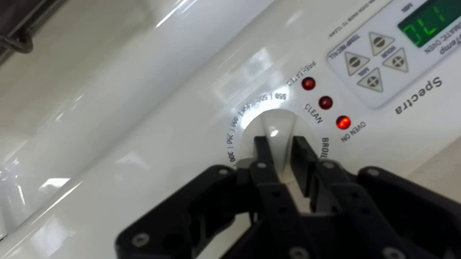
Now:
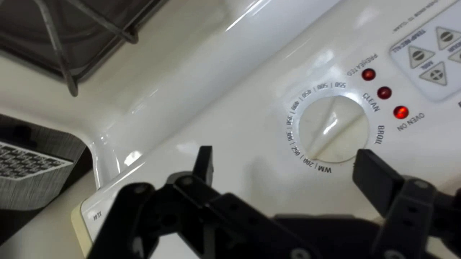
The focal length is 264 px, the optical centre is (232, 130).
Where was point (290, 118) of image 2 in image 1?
[230, 136]
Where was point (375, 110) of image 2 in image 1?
[318, 121]
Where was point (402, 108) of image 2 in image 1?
[344, 117]
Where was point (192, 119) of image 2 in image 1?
[115, 144]
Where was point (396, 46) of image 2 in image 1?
[333, 52]
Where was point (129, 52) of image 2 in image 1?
[25, 63]
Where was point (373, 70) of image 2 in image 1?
[312, 79]
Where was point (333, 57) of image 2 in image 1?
[271, 64]
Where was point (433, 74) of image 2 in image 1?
[369, 81]
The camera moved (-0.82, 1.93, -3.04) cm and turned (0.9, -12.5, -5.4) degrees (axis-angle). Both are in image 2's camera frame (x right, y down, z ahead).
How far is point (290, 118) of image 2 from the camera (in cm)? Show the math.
Match in image 1: (230, 136)
Lens distortion: small
With the camera's turn undone = (230, 136) rotated by (-0.9, 12.5, 5.4) degrees = (288, 143)
Parallax in y = 143 - 118 = 25 px
Pixels from centre = 143 - 130 = 13 px
Depth = (focal length * move down - pixels from centre * move ahead) / parallax = (264 * 1.93 - 13 * (-3.04)) / 25 = (509.52 - (-39.52)) / 25 = 549.04 / 25 = 22.0 cm
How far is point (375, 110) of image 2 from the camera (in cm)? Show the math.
Match in image 1: (318, 121)
Lens distortion: small
With the camera's turn undone = (318, 121) rotated by (-0.9, 12.5, 5.4) degrees = (388, 136)
Parallax in y = 136 - 110 = 26 px
Pixels from centre = 136 - 130 = 6 px
Depth = (focal length * move down - pixels from centre * move ahead) / parallax = (264 * 1.93 - 6 * (-3.04)) / 26 = (509.52 - (-18.24)) / 26 = 527.76 / 26 = 20.3 cm
